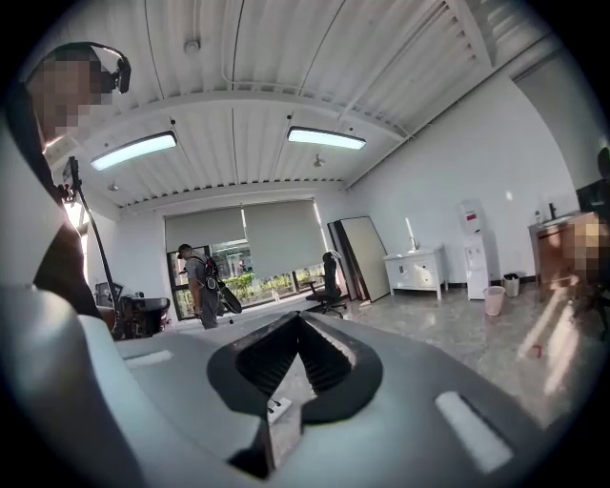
Input: What's the distance to the spot at pixel (421,226) from the camera position, in feet?
Output: 7.5 feet
Input: Depth of the spot at pixel (307,140) from the viewer, in feet?
Output: 5.4 feet
Input: what depth is the spot at pixel (299,285) at
In feet, please.
Output: 10.8 feet
Input: Is the spot at pixel (195,136) nearer to the camera than the spot at pixel (346,151), or the other way round?
Output: The spot at pixel (195,136)
Input: How far off is the spot at pixel (307,140) from the spot at pixel (421,226), in feet?
Output: 8.4 feet
